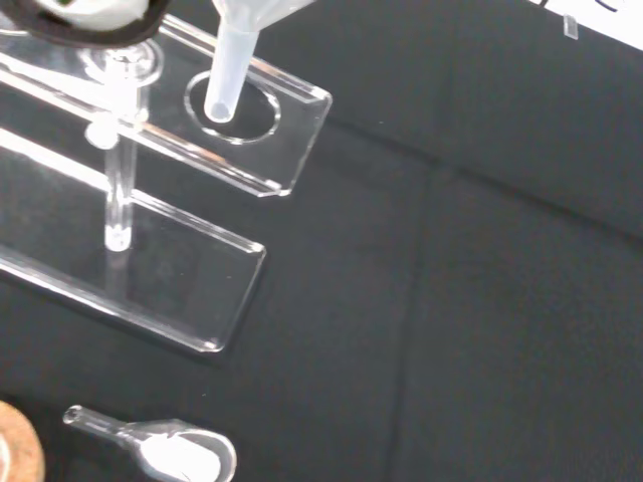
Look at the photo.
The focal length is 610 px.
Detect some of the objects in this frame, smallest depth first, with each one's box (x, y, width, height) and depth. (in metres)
round cork stand: [0, 401, 44, 81]; 0.344 m
clear acrylic stand: [0, 129, 265, 223]; 0.445 m

